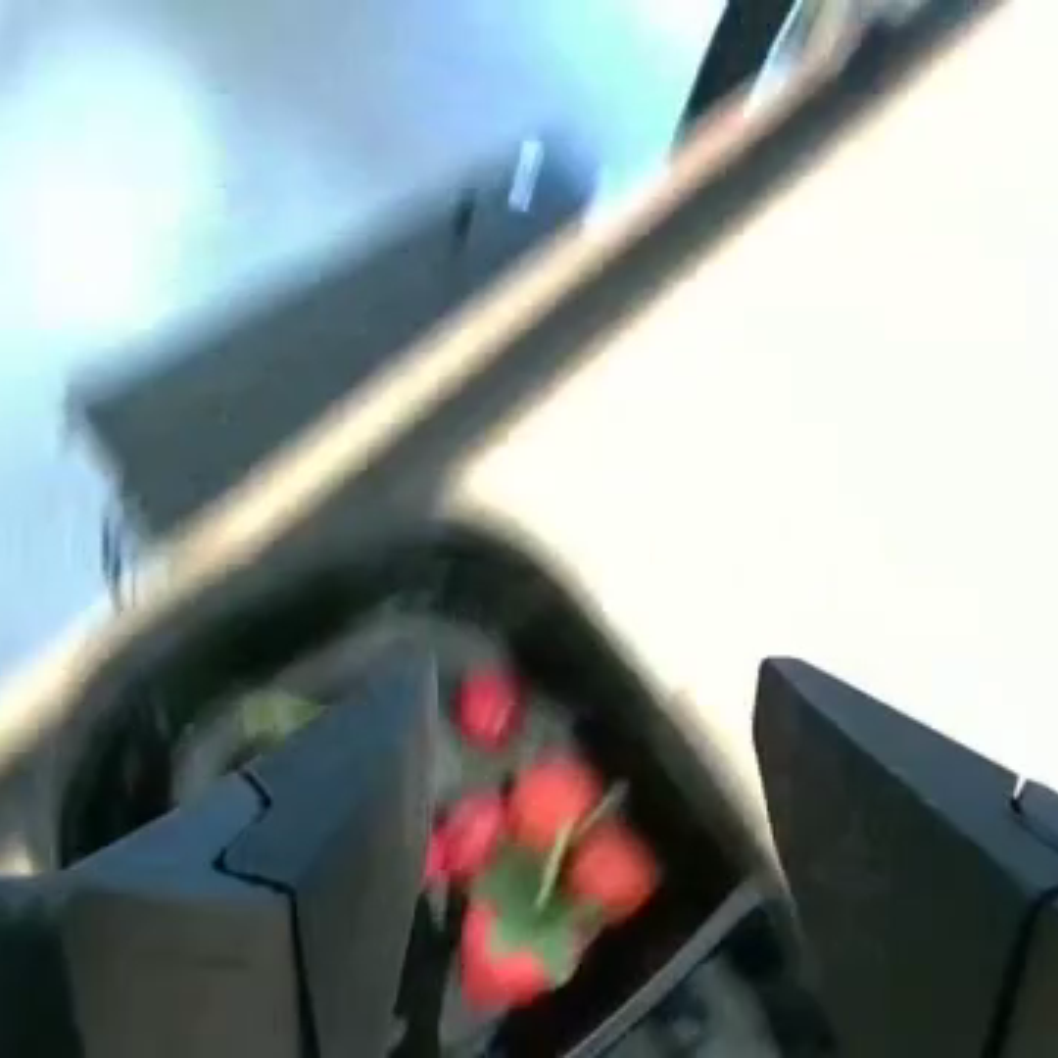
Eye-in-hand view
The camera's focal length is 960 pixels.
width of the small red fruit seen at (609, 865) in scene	0.021 metres.
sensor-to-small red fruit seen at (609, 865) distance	0.232 metres.
